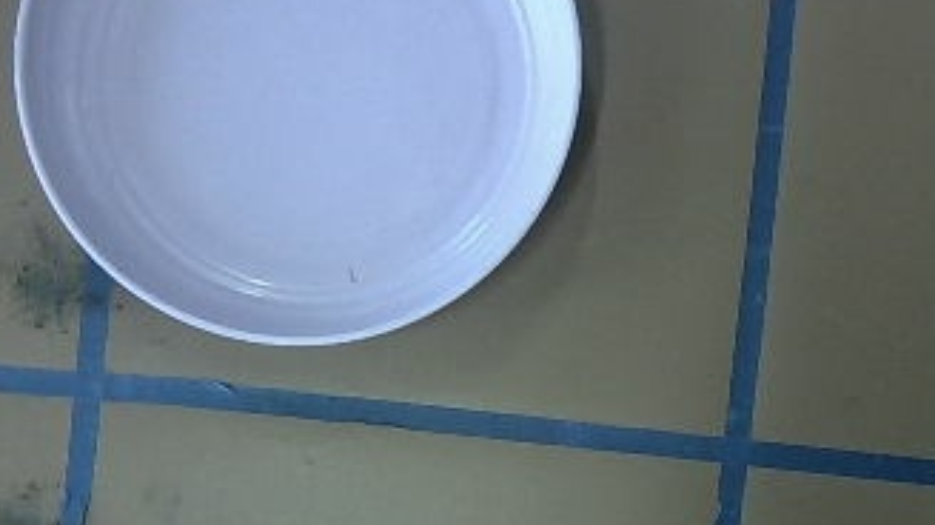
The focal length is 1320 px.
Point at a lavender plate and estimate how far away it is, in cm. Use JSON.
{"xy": [297, 64], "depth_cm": 48.3}
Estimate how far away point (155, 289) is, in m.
0.462
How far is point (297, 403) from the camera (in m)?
0.484
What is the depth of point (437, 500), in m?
0.486
